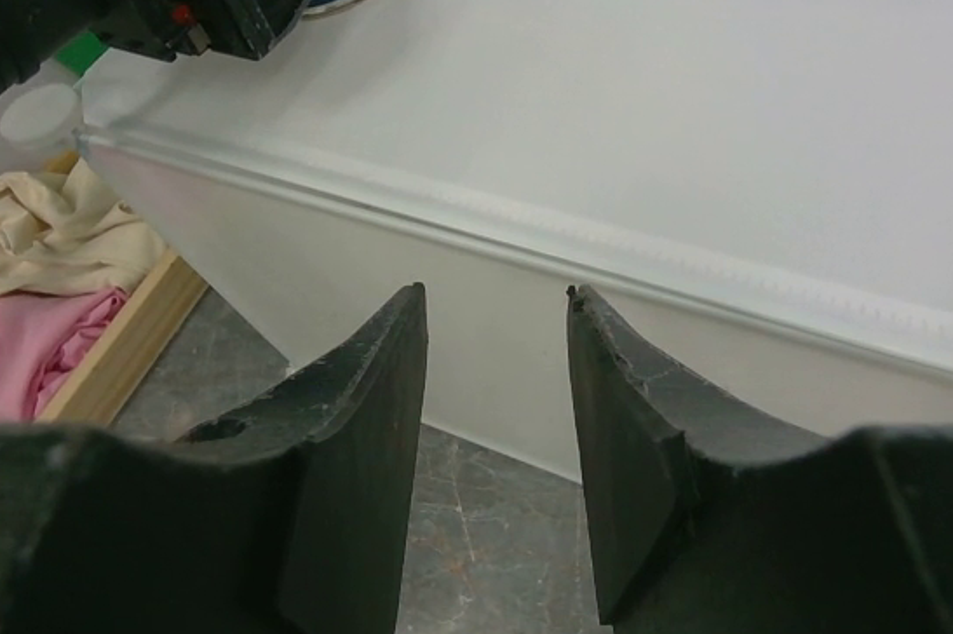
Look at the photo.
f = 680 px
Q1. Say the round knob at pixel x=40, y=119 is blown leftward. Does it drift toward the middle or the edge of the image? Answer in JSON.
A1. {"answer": "the edge"}

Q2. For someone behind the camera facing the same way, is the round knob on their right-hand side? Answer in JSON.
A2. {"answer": "no"}

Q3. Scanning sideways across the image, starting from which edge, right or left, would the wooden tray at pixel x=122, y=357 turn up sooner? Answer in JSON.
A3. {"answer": "left"}

